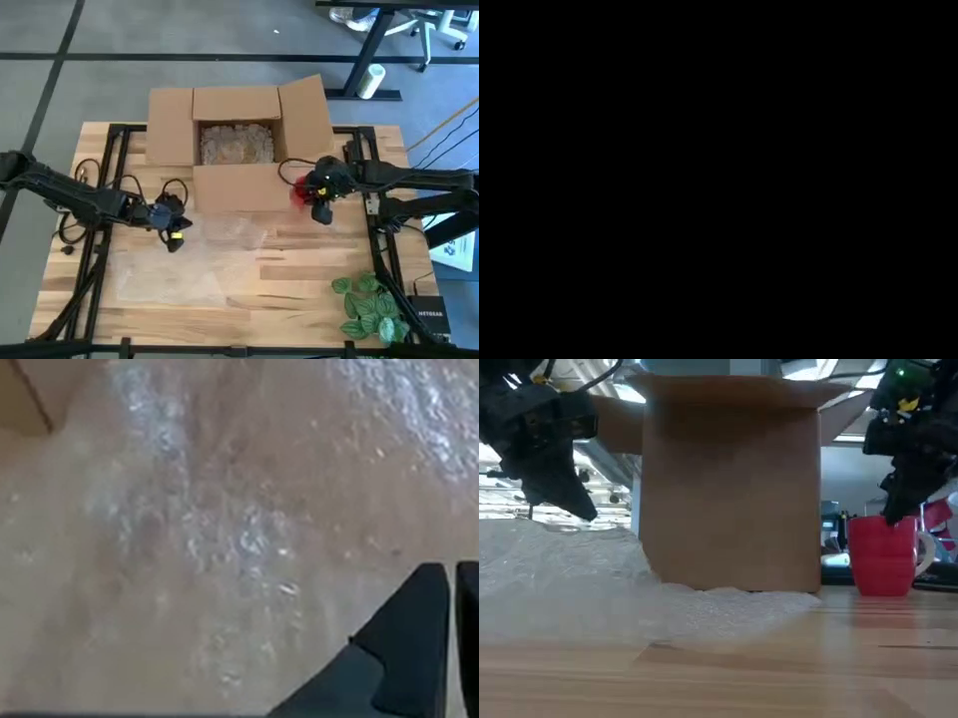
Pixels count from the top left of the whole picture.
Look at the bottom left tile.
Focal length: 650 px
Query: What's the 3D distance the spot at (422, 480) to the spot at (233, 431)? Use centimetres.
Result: I'd say 6.2cm.
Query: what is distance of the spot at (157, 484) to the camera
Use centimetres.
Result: That's 19.9cm.
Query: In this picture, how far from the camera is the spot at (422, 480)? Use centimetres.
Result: It's 19.9cm away.
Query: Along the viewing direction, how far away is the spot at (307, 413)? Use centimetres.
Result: I'd say 20.6cm.
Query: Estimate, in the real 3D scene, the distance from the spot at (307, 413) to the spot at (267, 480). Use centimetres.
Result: approx 2.7cm
